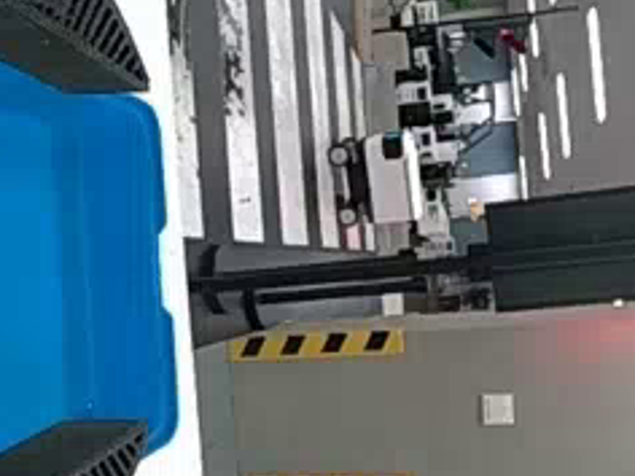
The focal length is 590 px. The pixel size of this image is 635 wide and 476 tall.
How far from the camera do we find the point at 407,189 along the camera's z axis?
15.953ft

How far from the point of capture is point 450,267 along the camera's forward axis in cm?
170.1

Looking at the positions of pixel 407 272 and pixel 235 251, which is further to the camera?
pixel 235 251

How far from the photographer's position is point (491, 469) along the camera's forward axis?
234.9cm

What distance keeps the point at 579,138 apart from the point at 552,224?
20.358 feet

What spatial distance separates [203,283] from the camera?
1896mm

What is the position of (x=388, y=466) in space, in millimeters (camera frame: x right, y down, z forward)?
(308, 981, 2458)

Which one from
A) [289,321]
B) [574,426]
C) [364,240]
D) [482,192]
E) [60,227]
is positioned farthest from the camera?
[482,192]

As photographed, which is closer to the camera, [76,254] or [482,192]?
[76,254]

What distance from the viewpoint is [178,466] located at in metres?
0.734

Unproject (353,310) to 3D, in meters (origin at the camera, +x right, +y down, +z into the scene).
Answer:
(0.344, 0.670, 5.354)

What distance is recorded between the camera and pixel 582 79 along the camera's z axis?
7054mm

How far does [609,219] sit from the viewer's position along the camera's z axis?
165.1cm

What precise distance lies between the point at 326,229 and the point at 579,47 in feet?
15.235

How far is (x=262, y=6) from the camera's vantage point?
3.555m

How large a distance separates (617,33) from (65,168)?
645.0 cm

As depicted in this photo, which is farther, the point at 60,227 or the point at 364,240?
the point at 364,240

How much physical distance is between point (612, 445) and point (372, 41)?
5.911 meters

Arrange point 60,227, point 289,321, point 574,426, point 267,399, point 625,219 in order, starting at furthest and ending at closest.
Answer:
point 289,321 → point 267,399 → point 574,426 → point 625,219 → point 60,227

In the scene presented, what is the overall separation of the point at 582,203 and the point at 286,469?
1707 mm

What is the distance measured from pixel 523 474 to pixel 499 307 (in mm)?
966

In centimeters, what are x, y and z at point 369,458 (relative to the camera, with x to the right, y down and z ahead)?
(22.9, 95.2, 248.2)

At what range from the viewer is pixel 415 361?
96.13 inches
